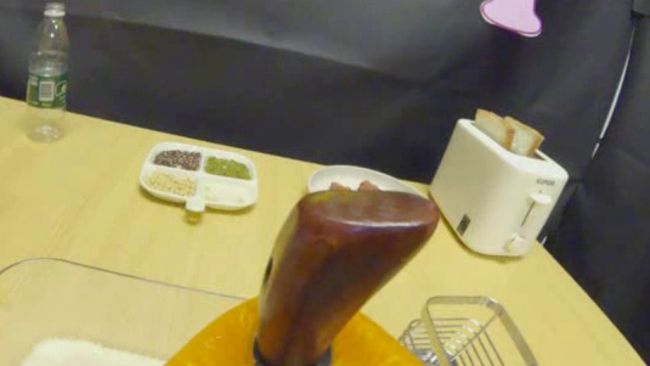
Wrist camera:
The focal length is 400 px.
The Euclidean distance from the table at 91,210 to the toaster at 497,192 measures 0.50 metres.
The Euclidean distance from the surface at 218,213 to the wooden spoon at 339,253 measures 0.40 metres.
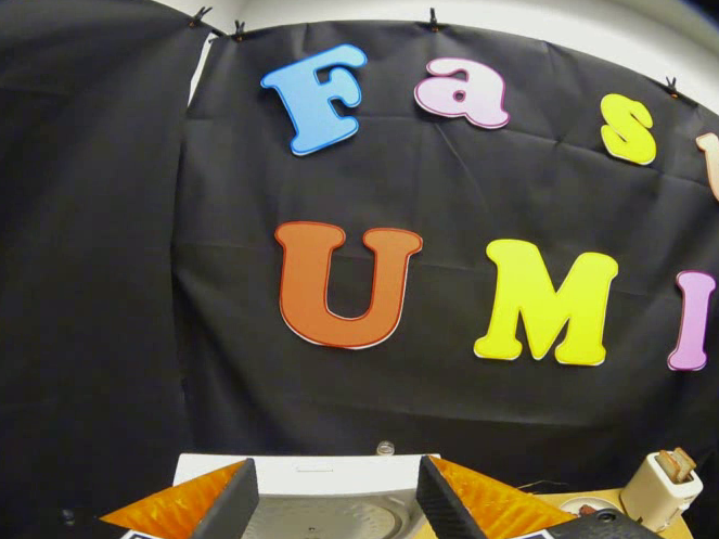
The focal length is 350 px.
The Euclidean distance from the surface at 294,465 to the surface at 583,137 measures 0.88 metres.
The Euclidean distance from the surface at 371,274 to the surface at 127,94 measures 0.72 metres.
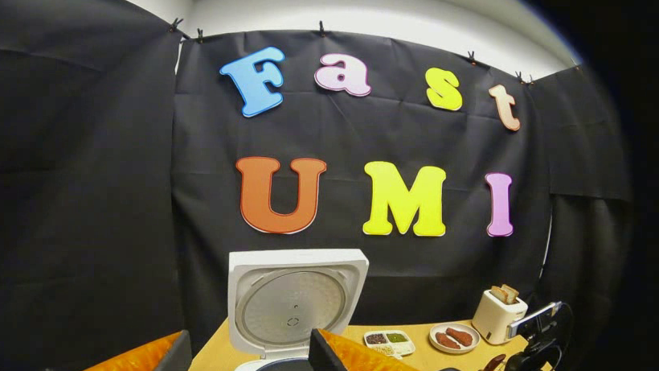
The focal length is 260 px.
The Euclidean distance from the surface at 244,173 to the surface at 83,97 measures 0.61 metres.
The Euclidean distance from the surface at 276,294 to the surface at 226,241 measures 0.54 metres.
